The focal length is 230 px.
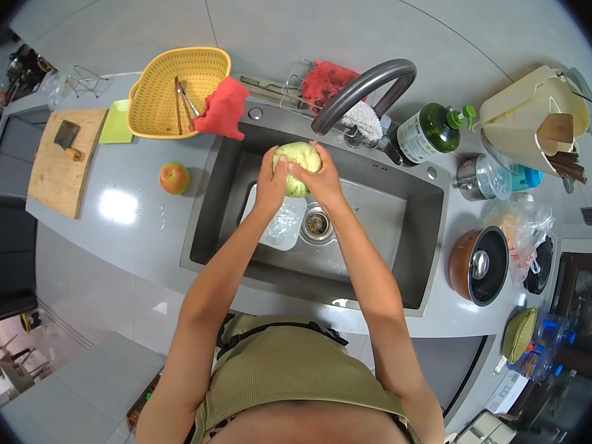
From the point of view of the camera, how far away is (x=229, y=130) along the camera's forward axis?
0.449 metres

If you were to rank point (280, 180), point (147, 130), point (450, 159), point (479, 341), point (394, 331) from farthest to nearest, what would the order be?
point (479, 341)
point (450, 159)
point (147, 130)
point (280, 180)
point (394, 331)

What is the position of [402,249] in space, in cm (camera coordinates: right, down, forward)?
(36.6, 9.3, 71.4)

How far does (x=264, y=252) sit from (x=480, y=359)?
1.034 meters

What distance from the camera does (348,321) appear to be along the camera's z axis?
1.707 feet

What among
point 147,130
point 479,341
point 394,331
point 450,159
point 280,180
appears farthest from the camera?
point 479,341

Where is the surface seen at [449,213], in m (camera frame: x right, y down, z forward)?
(0.450, -0.026, 0.557)

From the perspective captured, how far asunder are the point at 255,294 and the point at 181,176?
1.028 ft

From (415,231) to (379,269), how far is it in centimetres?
39.8

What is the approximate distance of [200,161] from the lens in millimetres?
493

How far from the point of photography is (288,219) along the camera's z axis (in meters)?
0.690

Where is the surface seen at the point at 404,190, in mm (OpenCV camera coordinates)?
(395, -114, 756)

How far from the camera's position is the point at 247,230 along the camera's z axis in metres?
0.364

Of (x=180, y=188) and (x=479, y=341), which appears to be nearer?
(x=180, y=188)

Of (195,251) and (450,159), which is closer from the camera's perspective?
(195,251)

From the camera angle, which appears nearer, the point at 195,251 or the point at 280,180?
the point at 280,180

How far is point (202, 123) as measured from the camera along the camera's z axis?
0.401m

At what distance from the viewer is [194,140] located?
1.623 ft

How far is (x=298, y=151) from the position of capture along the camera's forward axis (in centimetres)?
40.7

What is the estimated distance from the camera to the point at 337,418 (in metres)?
0.163

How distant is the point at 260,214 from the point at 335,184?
141 mm

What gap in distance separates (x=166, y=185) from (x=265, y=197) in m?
0.237

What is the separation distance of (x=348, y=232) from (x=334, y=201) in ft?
0.191
